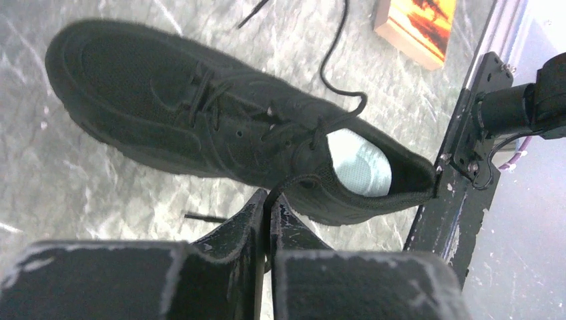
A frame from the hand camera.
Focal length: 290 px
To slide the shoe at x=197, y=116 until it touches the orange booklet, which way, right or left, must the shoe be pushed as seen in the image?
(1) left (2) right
2
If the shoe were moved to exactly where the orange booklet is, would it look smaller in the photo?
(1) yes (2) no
1
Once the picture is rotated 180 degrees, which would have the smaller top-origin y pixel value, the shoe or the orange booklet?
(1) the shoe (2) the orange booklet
1
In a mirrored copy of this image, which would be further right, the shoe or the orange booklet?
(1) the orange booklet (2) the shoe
2
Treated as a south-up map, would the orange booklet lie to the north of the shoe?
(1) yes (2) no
2
